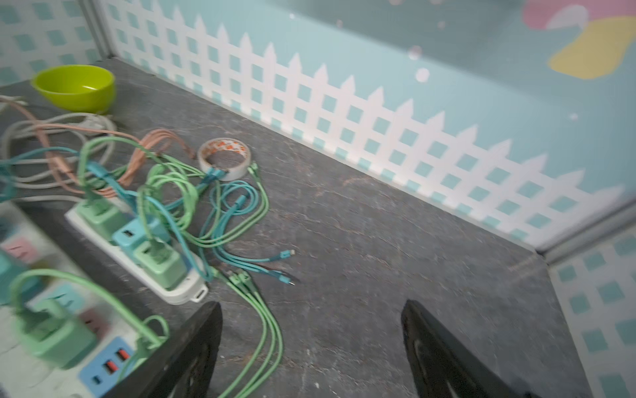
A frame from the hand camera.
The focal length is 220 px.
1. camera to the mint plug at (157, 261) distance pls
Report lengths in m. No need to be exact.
About 0.22 meters
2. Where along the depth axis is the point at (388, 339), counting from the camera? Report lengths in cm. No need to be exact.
About 29 centimeters
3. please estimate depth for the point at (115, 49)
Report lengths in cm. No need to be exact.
About 63 centimeters
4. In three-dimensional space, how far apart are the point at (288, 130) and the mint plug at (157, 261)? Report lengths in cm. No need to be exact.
About 42 centimeters
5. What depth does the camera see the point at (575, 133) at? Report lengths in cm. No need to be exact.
About 37 centimeters
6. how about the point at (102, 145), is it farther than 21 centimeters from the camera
Yes
